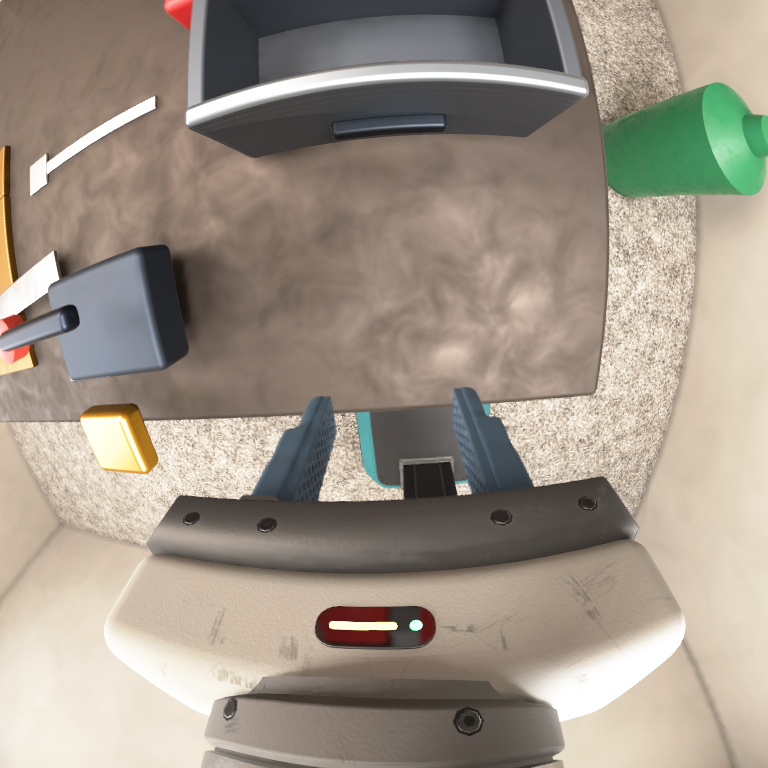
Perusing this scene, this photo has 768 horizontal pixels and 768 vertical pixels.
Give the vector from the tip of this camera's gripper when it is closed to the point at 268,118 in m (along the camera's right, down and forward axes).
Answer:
(-0.076, -0.176, -0.001)

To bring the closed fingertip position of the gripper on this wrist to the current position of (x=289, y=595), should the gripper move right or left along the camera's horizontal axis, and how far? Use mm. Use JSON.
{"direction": "left", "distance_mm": 21}

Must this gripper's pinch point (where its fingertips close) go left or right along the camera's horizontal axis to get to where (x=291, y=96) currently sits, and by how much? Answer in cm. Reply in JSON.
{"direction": "left", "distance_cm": 5.5}

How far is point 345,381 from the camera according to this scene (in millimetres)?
398

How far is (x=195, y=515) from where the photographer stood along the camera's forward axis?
71mm

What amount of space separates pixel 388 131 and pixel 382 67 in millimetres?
65

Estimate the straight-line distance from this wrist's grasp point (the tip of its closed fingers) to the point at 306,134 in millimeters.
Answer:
210

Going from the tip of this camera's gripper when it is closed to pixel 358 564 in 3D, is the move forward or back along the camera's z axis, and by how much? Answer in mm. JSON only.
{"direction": "back", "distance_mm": 105}

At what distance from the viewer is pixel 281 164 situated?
302 millimetres

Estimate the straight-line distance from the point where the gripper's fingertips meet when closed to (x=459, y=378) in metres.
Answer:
0.243

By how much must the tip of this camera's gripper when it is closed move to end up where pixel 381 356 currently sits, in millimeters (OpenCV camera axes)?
(-7, -43, 221)

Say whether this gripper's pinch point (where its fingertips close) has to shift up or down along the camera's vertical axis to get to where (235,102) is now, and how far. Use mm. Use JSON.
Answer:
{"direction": "up", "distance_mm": 169}

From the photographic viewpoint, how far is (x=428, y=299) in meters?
0.357

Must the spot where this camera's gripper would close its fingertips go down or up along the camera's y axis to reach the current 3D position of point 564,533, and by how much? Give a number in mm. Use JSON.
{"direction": "down", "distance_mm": 17}

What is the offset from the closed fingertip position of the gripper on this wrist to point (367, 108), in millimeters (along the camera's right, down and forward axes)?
(-15, -185, 7)

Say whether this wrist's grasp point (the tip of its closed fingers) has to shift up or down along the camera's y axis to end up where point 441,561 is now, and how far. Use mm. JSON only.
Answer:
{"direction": "down", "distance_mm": 20}

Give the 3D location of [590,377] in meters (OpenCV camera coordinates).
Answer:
(0.260, -0.008, 0.385)

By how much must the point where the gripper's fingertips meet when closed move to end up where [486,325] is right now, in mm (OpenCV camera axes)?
(108, -77, 202)

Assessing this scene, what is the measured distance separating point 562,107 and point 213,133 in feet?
0.735
